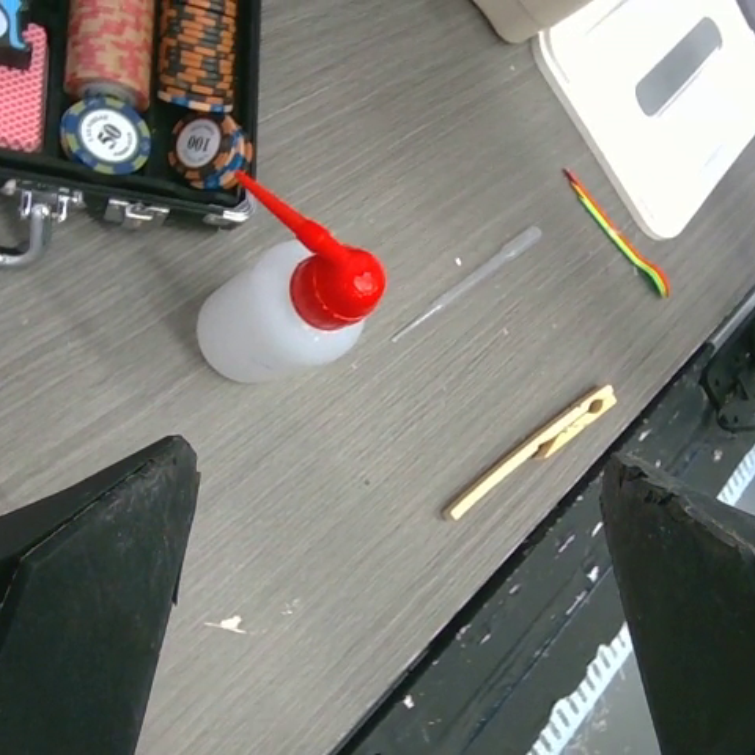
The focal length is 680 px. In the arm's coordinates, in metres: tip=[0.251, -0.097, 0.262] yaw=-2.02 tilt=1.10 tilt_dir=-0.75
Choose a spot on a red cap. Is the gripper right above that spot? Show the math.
Red cap: at (340, 276)
Spot straight below the gripper: (167, 474)
Offset right in the picture ≈ 0.033 m
Offset up in the picture ≈ 0.076 m
Picture right, in the arm's axes = (cos(yaw), sin(yaw)) = (cos(-2.02), sin(-2.02)) = (-0.434, -0.901)
Picture up, in the arm's axes = (-sin(yaw), cos(yaw)) = (0.901, -0.434)
Move = offset right · picture right + offset up · picture up = 0.033 · (-0.434, -0.901) + 0.076 · (0.901, -0.434) = (0.054, -0.063) m
New position = tip + move = (0.251, -0.097) + (0.054, -0.063) = (0.305, -0.160) m
Distance to move = √(0.054² + (-0.063)²) = 0.083 m
Lined up (within 0.02 m)? 0.083 ≥ 0.02, so no
